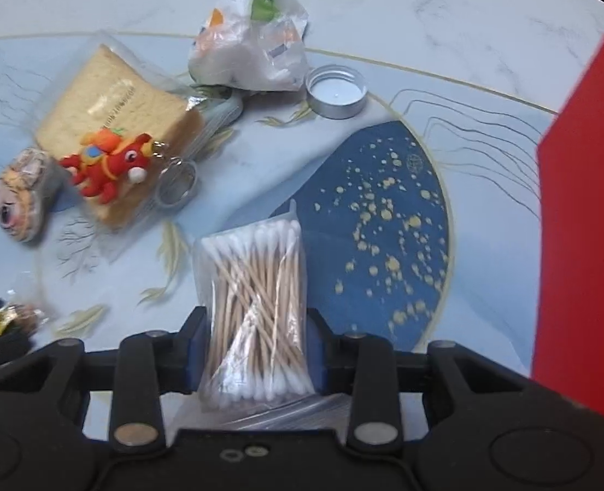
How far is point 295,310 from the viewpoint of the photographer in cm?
13.6

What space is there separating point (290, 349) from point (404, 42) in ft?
0.86

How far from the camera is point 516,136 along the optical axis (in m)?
0.25

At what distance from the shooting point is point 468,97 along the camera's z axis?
0.26 metres

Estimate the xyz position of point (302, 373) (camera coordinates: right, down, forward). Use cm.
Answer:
(0.1, 4.1, 12.8)

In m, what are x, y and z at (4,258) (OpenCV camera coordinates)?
(-0.187, 0.011, 0.208)

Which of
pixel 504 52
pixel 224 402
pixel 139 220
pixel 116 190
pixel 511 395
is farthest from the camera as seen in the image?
pixel 504 52

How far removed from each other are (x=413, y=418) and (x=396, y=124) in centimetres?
17.6

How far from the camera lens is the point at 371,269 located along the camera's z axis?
0.21m

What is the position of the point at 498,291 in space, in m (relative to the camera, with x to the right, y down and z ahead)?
(0.108, 0.026, 0.204)

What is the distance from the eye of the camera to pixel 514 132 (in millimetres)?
250

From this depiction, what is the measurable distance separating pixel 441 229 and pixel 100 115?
0.20 meters

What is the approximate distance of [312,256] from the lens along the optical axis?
0.21 meters

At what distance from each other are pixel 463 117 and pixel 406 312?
0.14 m

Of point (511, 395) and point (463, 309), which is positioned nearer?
point (511, 395)

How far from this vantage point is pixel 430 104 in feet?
0.84

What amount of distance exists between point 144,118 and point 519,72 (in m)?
0.28

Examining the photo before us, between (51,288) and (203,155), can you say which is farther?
(203,155)

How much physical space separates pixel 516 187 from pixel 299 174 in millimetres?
139

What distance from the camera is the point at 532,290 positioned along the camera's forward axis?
20.5cm

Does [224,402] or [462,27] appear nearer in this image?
[224,402]

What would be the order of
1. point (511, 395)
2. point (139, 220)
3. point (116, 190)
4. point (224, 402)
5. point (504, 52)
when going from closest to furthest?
point (511, 395) → point (224, 402) → point (116, 190) → point (139, 220) → point (504, 52)

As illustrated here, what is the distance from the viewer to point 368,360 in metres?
0.09
